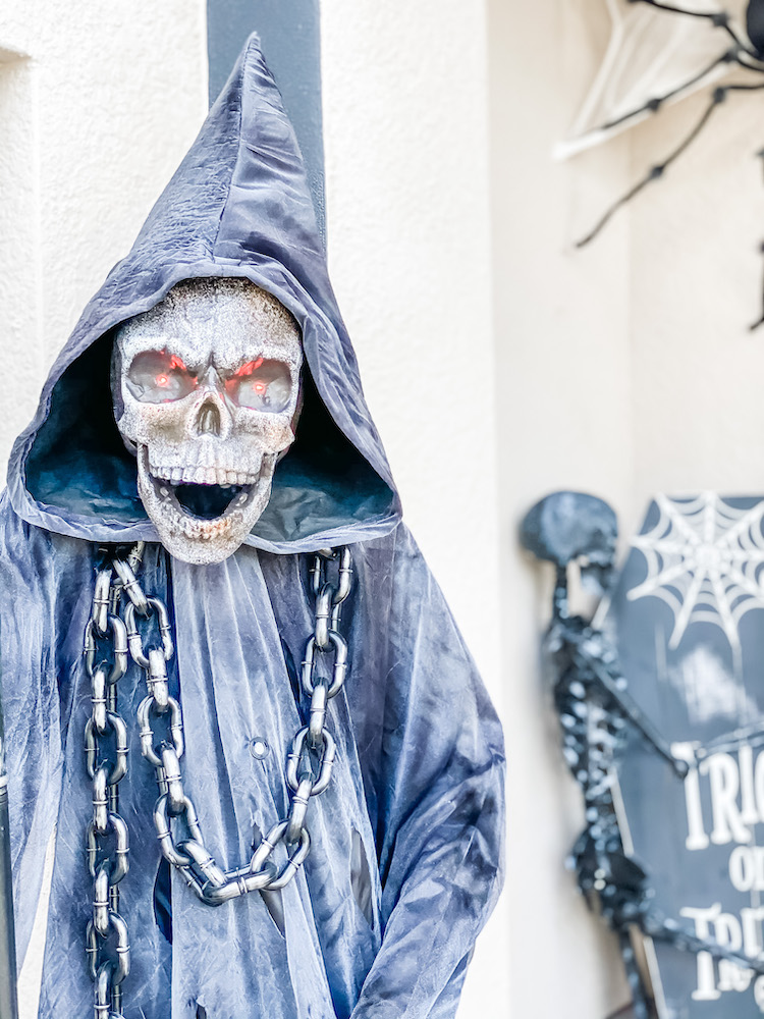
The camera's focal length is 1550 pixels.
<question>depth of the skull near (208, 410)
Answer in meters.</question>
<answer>1.085 meters.</answer>
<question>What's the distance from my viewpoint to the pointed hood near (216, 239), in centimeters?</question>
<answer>109.6 centimeters.</answer>
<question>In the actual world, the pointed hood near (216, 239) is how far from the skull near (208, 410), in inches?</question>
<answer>4.8 inches.</answer>
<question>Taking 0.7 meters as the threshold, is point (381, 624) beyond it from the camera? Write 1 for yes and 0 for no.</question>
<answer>1</answer>
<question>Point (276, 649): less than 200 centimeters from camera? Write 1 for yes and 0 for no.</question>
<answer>1</answer>
